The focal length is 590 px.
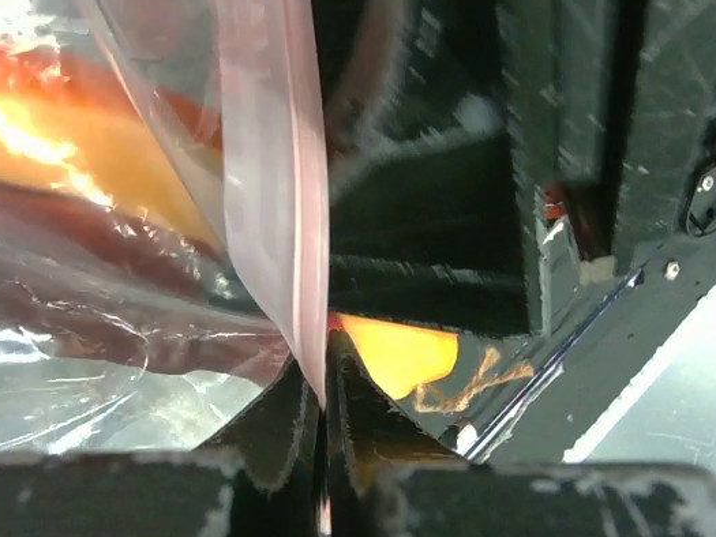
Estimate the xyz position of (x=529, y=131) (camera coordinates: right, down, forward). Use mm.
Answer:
(23, -19, 81)

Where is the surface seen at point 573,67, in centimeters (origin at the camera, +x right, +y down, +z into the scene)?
(2.6, -2.4, 7.2)

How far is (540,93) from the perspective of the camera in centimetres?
7.5

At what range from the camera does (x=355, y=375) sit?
0.367ft

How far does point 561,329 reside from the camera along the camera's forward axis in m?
0.348

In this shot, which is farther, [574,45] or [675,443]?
[675,443]

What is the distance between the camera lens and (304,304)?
132mm

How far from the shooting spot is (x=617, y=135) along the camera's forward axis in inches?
3.21

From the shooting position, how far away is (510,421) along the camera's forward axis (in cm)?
34.5

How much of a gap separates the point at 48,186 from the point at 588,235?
0.715 feet

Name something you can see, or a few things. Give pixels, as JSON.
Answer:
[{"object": "zipper", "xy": [270, 145]}]

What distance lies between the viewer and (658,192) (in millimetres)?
93

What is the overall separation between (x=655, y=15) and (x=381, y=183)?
0.162 ft

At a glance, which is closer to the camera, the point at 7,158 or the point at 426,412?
the point at 7,158

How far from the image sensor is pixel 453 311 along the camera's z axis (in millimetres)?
128

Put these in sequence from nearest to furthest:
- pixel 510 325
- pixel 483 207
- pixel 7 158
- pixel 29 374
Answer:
pixel 483 207 < pixel 510 325 < pixel 7 158 < pixel 29 374

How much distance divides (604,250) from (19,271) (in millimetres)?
234

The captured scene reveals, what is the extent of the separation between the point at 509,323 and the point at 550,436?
263 mm
